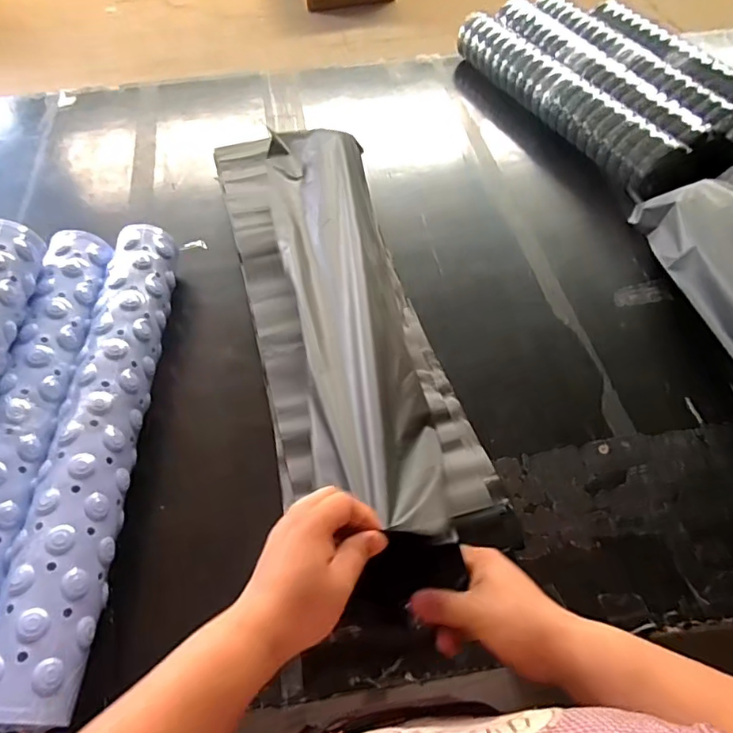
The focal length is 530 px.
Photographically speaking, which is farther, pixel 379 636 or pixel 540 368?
pixel 540 368

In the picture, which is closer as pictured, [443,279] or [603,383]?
[603,383]

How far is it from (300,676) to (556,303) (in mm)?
601

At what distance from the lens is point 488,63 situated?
3.819 ft

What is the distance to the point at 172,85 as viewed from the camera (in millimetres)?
1151

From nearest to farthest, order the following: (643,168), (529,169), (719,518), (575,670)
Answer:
(575,670)
(719,518)
(643,168)
(529,169)

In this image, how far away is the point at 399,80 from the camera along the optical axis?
1234mm

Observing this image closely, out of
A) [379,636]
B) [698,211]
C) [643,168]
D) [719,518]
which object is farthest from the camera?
[643,168]

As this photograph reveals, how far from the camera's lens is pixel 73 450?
0.557m

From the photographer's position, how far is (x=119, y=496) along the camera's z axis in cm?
56.3

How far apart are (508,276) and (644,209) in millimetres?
280

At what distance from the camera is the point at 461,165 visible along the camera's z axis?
1.046 metres

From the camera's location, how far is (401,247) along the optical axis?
0.861m

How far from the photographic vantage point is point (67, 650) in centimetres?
46.1

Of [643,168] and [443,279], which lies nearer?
[443,279]

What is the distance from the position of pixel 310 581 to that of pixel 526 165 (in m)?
0.937

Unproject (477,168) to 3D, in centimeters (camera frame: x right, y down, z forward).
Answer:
(21.5, -38.2, 103.7)

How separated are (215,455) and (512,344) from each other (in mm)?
430

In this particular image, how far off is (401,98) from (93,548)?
1059mm

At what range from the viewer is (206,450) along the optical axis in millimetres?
662

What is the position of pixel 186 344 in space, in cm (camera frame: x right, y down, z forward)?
(-26.9, -3.2, 78.6)

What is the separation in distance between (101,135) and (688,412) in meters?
1.152

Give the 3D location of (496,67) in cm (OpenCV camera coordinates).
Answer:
(27.7, -63.6, 115.2)
